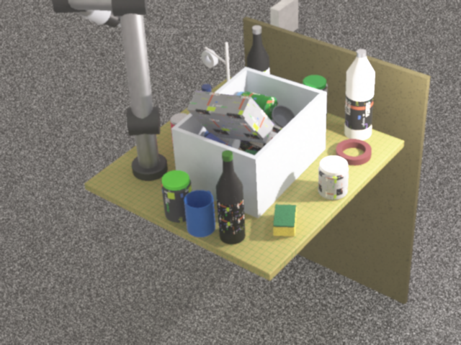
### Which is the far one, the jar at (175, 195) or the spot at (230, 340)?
The spot at (230, 340)

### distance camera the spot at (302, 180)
2.85 m

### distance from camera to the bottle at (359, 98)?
2.89 m

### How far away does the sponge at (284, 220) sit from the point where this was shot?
2.64 m

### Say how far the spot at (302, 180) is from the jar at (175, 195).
0.44 m

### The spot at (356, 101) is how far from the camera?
2.91 m

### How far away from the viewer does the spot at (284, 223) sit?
2.63 m

